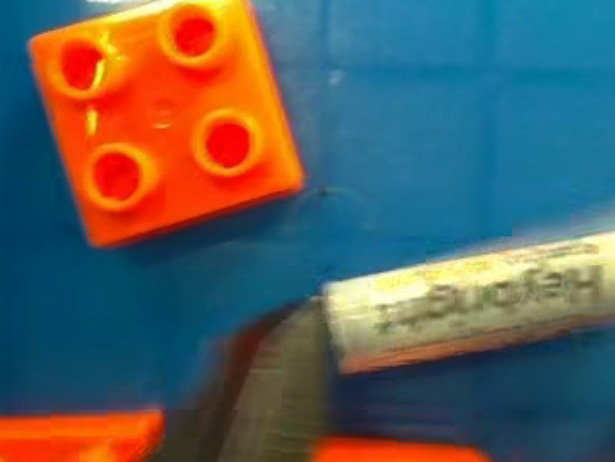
(1) Tell me how wide the orange brick near (163,101) is. Give it in cm.
Solution: 3.3 centimeters.
(2) For this image, determine the depth of the orange brick near (163,101). Give it in cm.
Solution: 10.5 centimeters.
(3) Can you tell how far the silver-grey battery is from the camera (cm)?
Solution: 10.8 centimeters.
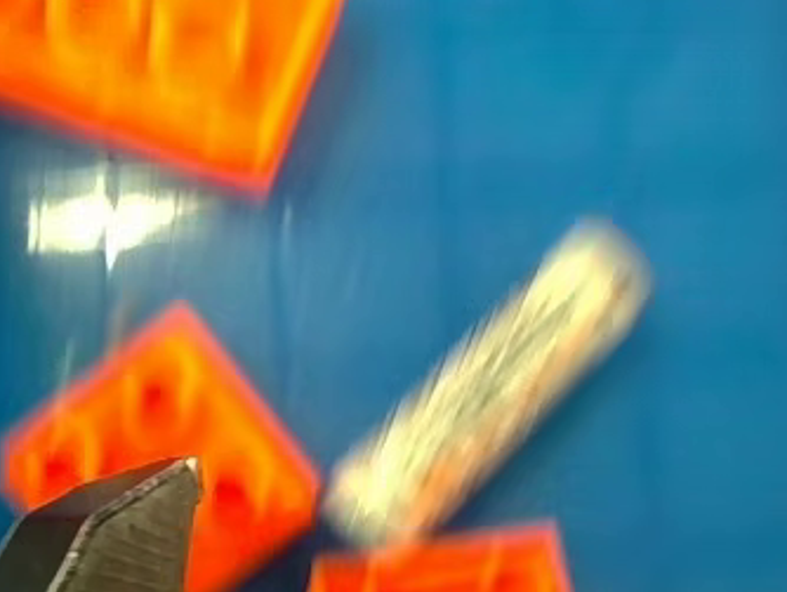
(4) Tell me how wide the silver-grey battery near (484,399) is. Give it in cm.
Solution: 1.6 centimeters.
(5) For this image, determine the depth of the silver-grey battery near (484,399). Give it in cm.
Solution: 12.4 centimeters.
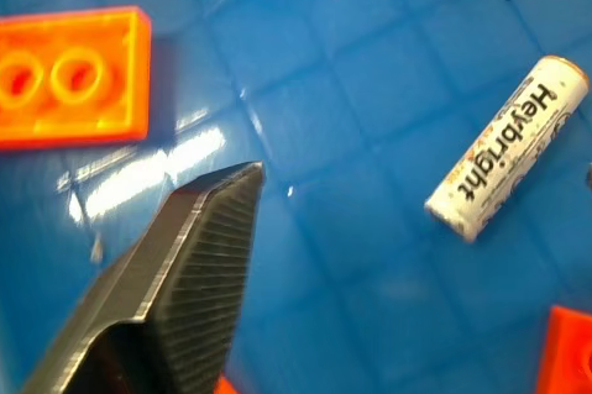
(6) Tell me how wide the battery is. Give it in cm.
Solution: 1.4 centimeters.
(7) For this image, determine the depth of the orange brick near (51,78). Give it in cm.
Solution: 12.0 centimeters.
